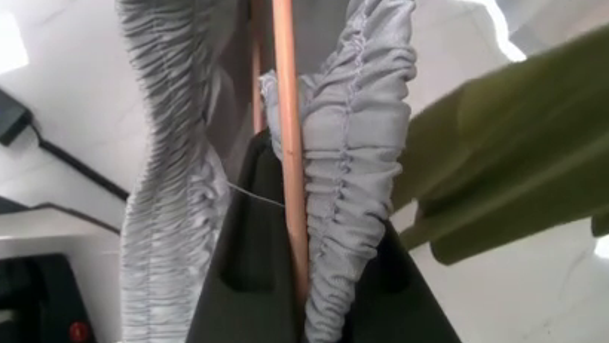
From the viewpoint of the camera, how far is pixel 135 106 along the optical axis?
3.691 ft

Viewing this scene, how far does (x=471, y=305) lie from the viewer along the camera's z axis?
117.5 cm

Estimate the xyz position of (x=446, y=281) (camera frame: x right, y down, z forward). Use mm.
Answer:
(331, 258, 1175)

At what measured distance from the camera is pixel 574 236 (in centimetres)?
128.5

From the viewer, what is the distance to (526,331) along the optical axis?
46.91 inches

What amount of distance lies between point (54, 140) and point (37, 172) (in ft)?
0.278

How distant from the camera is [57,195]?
1.026 m

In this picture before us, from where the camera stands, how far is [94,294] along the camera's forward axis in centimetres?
77.0

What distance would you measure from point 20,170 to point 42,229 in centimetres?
34.2

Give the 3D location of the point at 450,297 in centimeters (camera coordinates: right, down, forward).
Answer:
(33.9, 29.4, 116.7)

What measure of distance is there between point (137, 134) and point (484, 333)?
36.83 inches

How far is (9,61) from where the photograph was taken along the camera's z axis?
1085 mm

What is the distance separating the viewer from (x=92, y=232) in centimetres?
78.2

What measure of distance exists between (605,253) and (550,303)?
21.5 centimetres

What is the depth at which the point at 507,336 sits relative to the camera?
3.862 ft

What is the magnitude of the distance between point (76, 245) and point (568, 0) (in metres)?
1.225

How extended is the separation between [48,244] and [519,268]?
1061 millimetres

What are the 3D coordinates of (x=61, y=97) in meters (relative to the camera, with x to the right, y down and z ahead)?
(-0.583, -0.179, 1.092)
